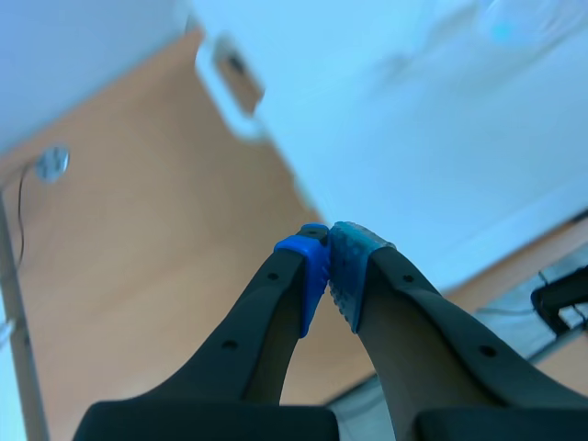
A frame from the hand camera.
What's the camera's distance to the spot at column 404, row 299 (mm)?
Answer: 84 millimetres
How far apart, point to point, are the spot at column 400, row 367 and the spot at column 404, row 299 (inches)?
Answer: 0.7 inches
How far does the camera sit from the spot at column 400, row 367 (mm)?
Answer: 87 millimetres
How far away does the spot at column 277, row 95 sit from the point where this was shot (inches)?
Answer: 14.0 inches
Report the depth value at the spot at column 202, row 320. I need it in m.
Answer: 0.524 metres
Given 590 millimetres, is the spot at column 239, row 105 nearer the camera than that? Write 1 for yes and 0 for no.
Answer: 1
